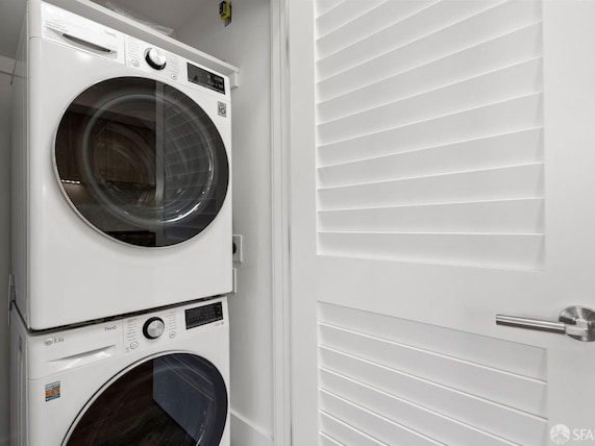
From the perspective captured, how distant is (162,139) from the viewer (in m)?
1.11

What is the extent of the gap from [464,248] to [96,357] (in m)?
1.09

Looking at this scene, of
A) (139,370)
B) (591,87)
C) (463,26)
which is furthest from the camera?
(139,370)

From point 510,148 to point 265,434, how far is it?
55.2 inches

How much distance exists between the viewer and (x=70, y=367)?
90cm

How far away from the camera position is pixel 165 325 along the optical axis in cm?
110

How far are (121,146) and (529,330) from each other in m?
1.25

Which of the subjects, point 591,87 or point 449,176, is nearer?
point 591,87

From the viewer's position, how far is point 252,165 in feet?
4.82

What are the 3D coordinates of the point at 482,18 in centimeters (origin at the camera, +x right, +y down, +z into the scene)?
(46, -50, 77)

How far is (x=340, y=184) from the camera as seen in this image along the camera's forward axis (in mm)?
1078

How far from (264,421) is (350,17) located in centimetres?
161

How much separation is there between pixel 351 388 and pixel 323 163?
77 cm

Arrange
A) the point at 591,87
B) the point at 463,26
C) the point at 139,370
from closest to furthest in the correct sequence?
1. the point at 591,87
2. the point at 463,26
3. the point at 139,370

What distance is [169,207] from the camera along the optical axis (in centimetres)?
110

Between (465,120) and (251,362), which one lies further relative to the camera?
(251,362)

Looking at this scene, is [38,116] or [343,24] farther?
[343,24]

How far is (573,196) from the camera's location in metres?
0.66

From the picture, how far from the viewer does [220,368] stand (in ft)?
4.05

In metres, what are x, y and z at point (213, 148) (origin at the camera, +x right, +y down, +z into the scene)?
(-0.32, -0.28, 1.20)

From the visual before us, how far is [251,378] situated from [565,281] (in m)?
1.26

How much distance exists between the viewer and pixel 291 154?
1.23 meters

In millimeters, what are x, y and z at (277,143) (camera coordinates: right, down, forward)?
(-82, -332, 1319)
